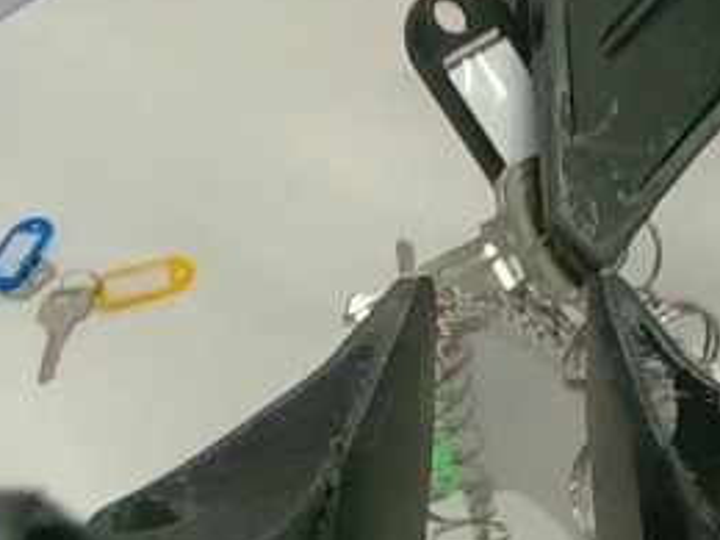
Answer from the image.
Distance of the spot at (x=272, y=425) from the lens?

It's roughly 9.8 centimetres from the lens.

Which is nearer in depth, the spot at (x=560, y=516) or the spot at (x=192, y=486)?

Going with the spot at (x=192, y=486).

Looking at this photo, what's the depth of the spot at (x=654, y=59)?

18.0 centimetres or so.

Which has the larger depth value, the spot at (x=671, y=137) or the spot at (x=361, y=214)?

The more distant is the spot at (x=361, y=214).

